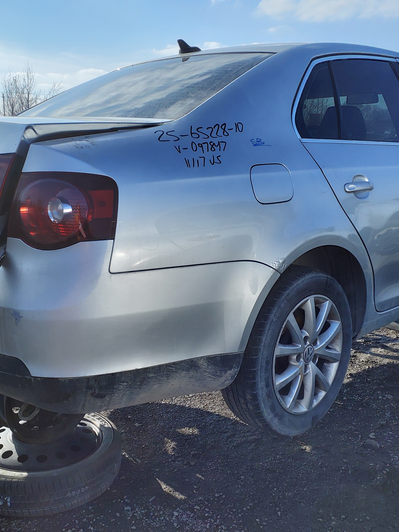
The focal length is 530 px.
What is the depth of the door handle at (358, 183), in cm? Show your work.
Opposite edges: (344, 186), (373, 184)
Physical size ~ 10.5 cm
Size in the image = sqrt((373 - 344)**2 + (186 - 184)**2) = 29 px
Depth = focal length * physical size / size in the image = 530 * 10.5 / 29 = 191.9 cm
